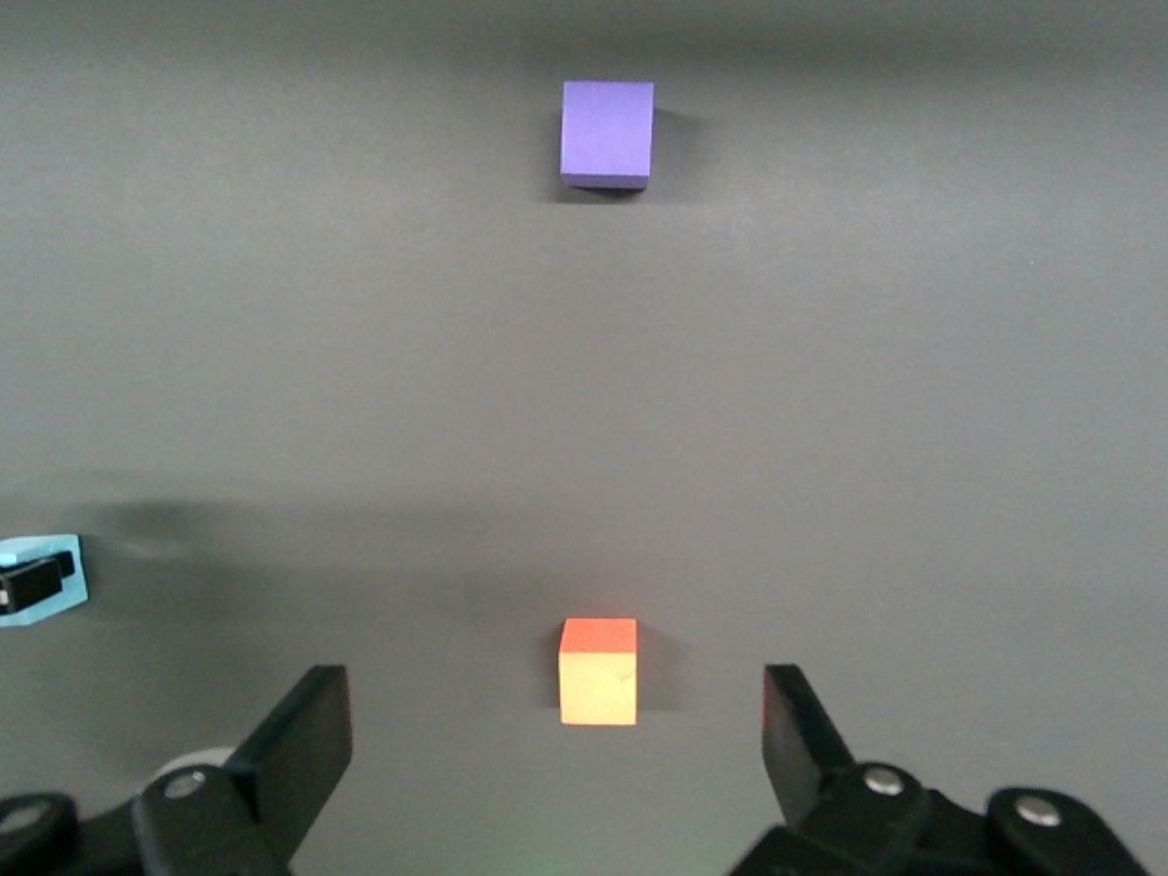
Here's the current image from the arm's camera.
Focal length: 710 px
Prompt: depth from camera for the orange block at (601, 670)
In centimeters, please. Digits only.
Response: 55.9

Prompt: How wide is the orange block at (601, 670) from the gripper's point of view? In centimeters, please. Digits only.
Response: 6.2

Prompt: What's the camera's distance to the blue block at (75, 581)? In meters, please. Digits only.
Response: 0.605

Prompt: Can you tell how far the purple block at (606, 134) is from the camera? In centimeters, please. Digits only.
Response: 47.7

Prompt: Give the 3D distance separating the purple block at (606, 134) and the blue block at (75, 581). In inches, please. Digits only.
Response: 22.7

